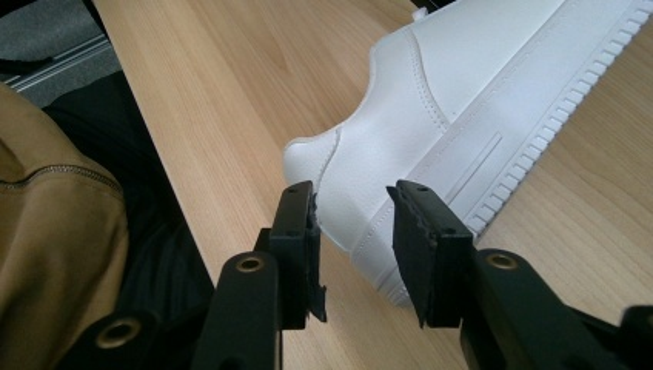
<question>Does the gap between the lens and the spot at column 538, row 347 exceed 12 centimeters?
[A] No [B] Yes</question>
<answer>[A]</answer>
<question>What's the camera's distance to the spot at column 307, row 259?
[A] 4 centimeters [B] 2 centimeters [C] 8 centimeters [D] 1 centimeter</question>
<answer>[C]</answer>
<question>Estimate the real-world distance between the spot at column 251, row 54 and the spot at column 83, row 261.
[A] 95 centimeters [B] 36 centimeters [C] 58 centimeters [D] 22 centimeters</question>
<answer>[D]</answer>
<question>Is it more than 11 centimeters from the camera to the spot at column 83, row 261?
[A] Yes [B] No</question>
<answer>[A]</answer>
<question>Tell me the distance from the viewpoint to the spot at column 321, row 199.
[A] 128 centimeters [B] 32 centimeters [C] 64 centimeters [D] 16 centimeters</question>
<answer>[D]</answer>
<question>Please estimate how far the spot at column 615, row 162 lies from the spot at column 307, row 259.
[A] 23 centimeters [B] 14 centimeters [C] 38 centimeters [D] 63 centimeters</question>
<answer>[A]</answer>
<question>how far away is the spot at column 615, row 162 from the camera in this shot
[A] 7 centimeters [B] 21 centimeters [C] 4 centimeters [D] 12 centimeters</question>
<answer>[B]</answer>
<question>Along the viewing direction, how far away is the spot at column 251, row 54?
[A] 29 centimeters [B] 9 centimeters [C] 16 centimeters [D] 51 centimeters</question>
<answer>[A]</answer>
